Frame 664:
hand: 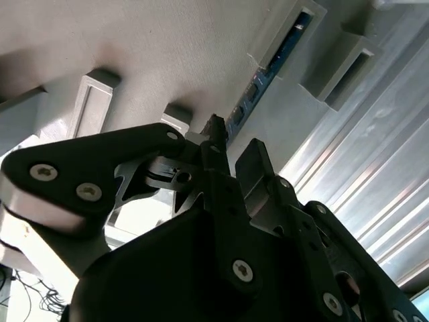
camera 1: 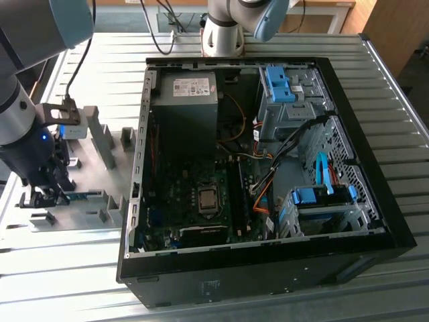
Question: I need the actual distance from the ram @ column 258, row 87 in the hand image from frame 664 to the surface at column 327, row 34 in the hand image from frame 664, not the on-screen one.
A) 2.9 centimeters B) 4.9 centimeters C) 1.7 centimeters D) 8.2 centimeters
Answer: B) 4.9 centimeters

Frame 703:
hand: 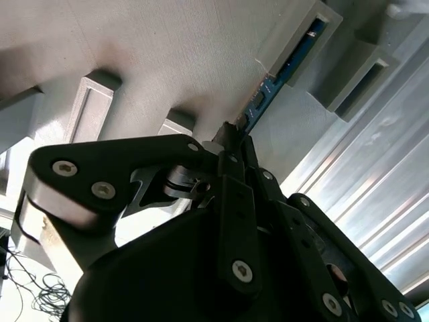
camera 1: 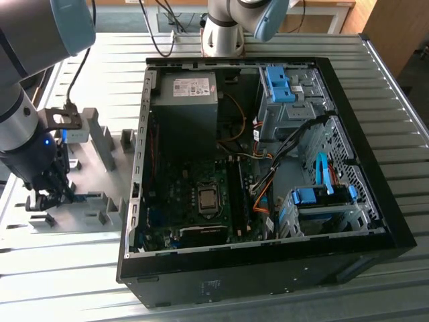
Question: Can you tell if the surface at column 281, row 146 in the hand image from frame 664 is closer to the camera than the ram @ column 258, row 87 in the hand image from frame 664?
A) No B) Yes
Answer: A) No

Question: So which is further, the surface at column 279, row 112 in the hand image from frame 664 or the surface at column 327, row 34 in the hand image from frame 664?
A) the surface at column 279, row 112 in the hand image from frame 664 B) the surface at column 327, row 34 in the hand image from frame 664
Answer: A) the surface at column 279, row 112 in the hand image from frame 664

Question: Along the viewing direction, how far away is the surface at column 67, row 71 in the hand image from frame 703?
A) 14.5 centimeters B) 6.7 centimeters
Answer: A) 14.5 centimeters

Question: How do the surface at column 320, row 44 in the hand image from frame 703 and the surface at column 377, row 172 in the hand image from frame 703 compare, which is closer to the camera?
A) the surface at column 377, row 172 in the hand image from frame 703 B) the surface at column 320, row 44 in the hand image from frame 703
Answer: B) the surface at column 320, row 44 in the hand image from frame 703

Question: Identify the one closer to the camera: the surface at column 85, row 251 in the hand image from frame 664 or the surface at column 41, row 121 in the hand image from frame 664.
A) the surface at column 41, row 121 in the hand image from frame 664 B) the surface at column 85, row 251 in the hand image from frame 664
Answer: B) the surface at column 85, row 251 in the hand image from frame 664

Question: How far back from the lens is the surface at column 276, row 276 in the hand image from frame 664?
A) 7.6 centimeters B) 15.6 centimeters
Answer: A) 7.6 centimeters

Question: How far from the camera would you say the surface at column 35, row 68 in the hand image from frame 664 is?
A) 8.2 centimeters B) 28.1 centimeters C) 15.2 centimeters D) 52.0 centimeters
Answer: C) 15.2 centimeters

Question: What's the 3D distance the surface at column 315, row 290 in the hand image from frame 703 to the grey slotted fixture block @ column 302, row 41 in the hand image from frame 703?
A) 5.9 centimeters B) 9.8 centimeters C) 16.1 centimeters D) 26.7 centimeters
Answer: B) 9.8 centimeters

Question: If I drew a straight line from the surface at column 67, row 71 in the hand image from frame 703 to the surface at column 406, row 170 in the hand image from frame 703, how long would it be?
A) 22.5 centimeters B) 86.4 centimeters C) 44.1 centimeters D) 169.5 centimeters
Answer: A) 22.5 centimeters

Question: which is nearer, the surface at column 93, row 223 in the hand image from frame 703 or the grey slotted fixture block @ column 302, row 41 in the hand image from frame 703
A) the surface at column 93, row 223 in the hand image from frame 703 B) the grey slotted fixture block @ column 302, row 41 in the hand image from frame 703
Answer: A) the surface at column 93, row 223 in the hand image from frame 703

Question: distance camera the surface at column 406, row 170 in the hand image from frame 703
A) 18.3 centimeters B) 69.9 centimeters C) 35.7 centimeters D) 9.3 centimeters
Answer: A) 18.3 centimeters

